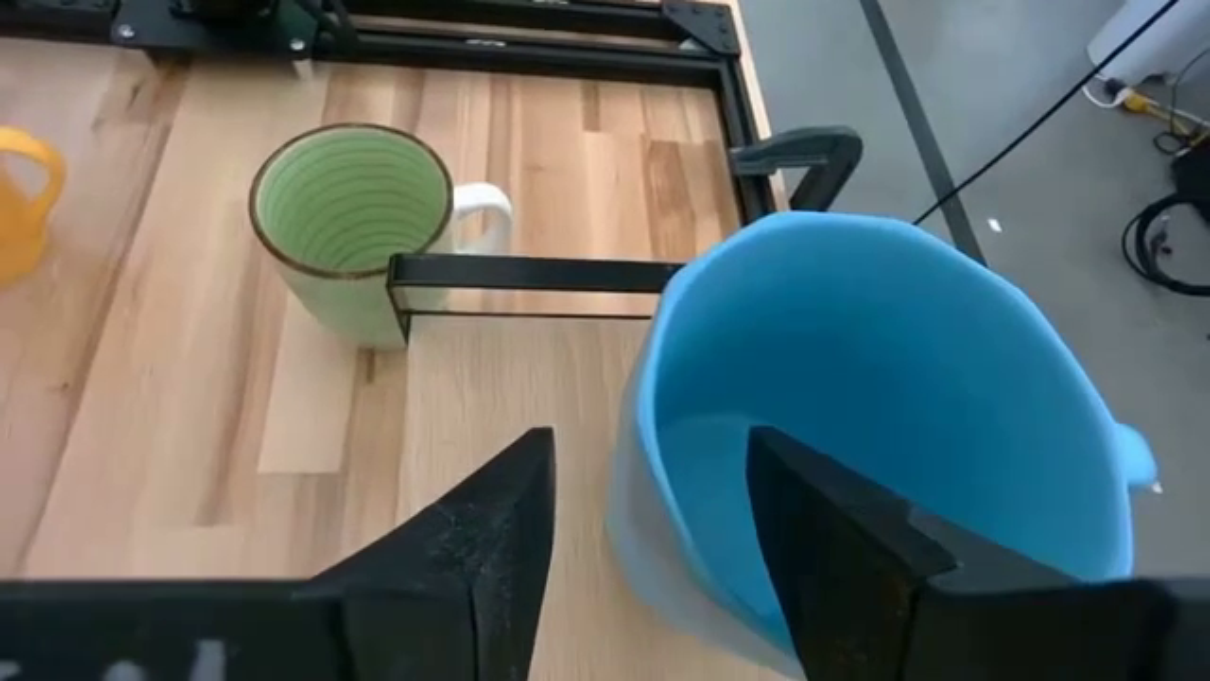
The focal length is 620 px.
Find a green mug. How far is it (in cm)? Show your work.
Position in the image: (360, 201)
Edge pixels: (292, 291), (438, 156)
Size in pixels = sqrt((438 - 292)^2 + (291 - 156)^2) = 199 px
Actual size: about 9.2 cm
Depth = focal length * actual size / size in pixels = 620 * 9.2 / 199 = 28.7 cm
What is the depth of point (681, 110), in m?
0.486
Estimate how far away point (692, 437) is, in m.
0.203
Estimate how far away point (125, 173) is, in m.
0.385
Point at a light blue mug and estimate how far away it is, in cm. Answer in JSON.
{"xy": [842, 333], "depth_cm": 15.6}
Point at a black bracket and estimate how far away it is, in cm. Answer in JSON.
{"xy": [821, 150], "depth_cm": 44.0}
